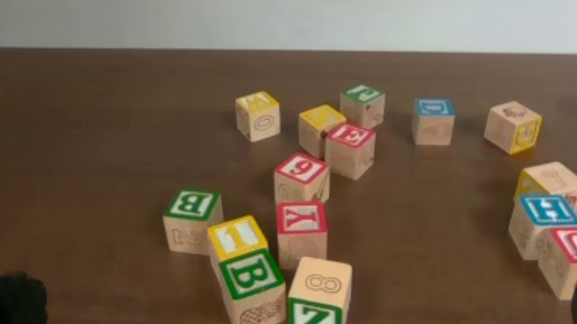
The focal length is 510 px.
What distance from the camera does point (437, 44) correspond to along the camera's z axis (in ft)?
1.965

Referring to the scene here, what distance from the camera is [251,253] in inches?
11.77

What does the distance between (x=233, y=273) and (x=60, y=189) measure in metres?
0.192

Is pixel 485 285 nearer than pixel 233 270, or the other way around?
pixel 233 270

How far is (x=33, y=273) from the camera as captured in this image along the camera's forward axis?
0.331 meters

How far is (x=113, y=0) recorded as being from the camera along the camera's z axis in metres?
0.600

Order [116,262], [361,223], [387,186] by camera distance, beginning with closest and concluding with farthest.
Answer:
[116,262], [361,223], [387,186]

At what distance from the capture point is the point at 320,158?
0.422 m

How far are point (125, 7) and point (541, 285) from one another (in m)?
0.529

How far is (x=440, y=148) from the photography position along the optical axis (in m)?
0.436

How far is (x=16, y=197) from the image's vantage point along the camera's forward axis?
15.61 inches

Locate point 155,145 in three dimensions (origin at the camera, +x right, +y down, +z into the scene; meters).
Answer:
(-0.118, -0.015, 0.450)

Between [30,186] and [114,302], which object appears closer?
[114,302]

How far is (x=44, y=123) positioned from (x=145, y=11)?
0.650ft

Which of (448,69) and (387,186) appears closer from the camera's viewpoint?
(387,186)

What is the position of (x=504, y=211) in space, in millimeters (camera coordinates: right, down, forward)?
(157, 35, 369)

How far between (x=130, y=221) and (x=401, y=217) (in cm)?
19.4

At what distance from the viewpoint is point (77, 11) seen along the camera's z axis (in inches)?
24.12

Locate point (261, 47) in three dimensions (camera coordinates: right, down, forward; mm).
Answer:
(-34, -142, 619)

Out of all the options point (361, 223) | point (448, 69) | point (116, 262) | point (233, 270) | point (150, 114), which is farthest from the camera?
point (448, 69)

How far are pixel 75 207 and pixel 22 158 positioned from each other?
0.097m

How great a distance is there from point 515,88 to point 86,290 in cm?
44.4

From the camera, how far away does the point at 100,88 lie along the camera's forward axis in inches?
21.47
